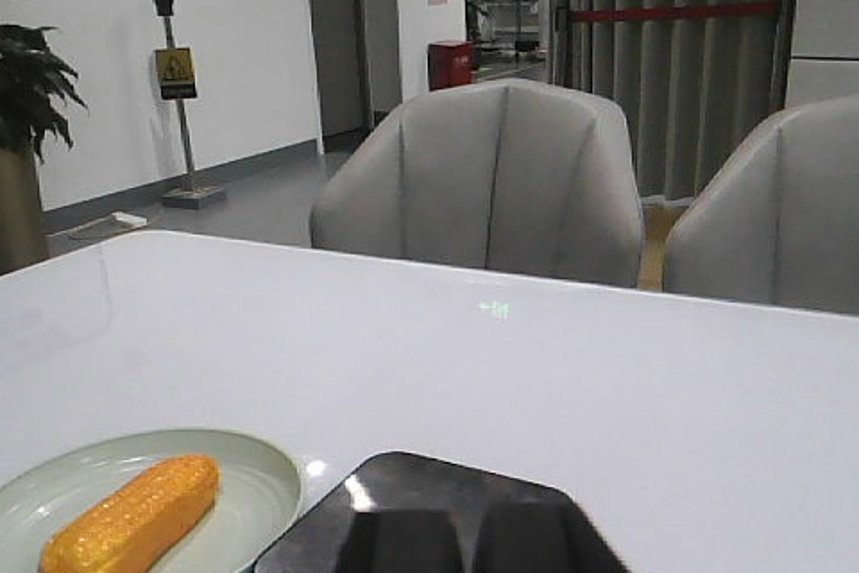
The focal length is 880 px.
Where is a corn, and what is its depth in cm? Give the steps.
Pixel: (101, 555)
Edge pixels: (102, 501), (159, 558)
Apparent size = √((159 − 102)² + (558 − 501)²) = 81 px
Actual size ≈ 4.5 cm
Depth = focal length × actual size ÷ apparent size = 880 × 4.5 ÷ 81 = 48.9 cm
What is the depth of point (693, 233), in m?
1.09
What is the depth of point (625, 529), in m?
0.54
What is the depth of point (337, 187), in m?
1.28
